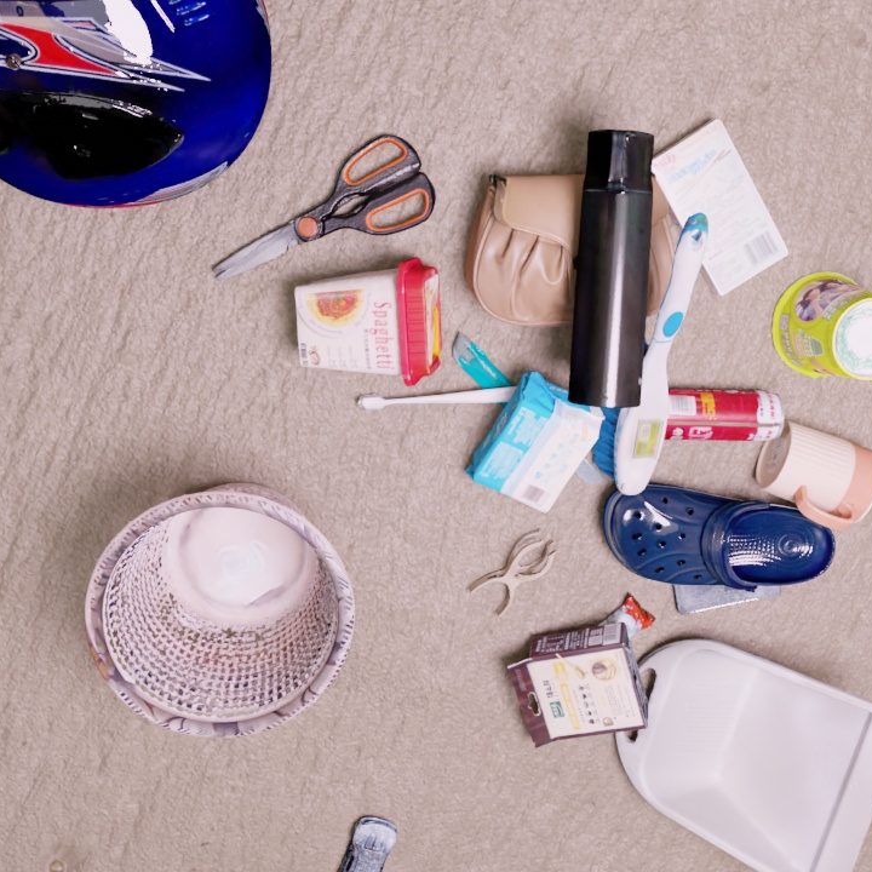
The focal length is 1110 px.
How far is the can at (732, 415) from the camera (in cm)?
115.6
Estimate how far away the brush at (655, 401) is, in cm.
106.2
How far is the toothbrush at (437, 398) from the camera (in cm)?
112.3
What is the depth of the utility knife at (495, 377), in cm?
114.6
